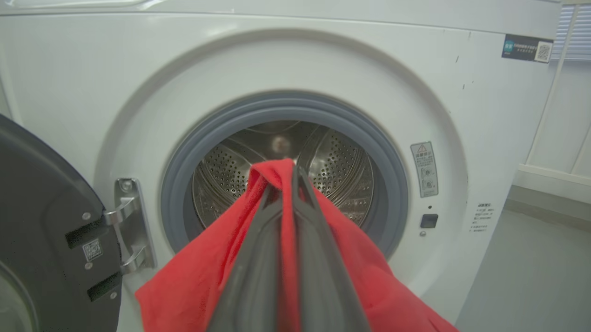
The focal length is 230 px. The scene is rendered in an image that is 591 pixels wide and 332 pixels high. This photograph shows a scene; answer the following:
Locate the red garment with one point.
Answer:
(202, 278)

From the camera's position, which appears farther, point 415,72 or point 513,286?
point 513,286

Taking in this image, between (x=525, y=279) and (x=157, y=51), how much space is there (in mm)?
1269

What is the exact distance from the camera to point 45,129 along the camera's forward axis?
0.243 meters

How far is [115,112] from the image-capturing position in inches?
9.61

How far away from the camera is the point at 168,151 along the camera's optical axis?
28.1 cm

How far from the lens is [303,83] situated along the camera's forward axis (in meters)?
0.259

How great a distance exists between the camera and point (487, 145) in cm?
28.0

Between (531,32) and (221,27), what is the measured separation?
0.336 m

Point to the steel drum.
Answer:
(342,171)

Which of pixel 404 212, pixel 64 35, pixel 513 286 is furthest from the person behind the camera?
pixel 513 286

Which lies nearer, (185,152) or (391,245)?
(185,152)

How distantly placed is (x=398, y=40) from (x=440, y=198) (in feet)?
0.738

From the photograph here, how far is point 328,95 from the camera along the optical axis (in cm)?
26.5

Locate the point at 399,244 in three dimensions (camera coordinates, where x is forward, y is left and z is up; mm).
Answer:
(357, -160, -122)

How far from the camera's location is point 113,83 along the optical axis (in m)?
0.233

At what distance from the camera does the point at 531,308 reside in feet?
2.320

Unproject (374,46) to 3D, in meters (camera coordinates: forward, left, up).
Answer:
(0.234, -0.082, 0.124)

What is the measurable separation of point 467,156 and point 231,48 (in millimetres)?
308
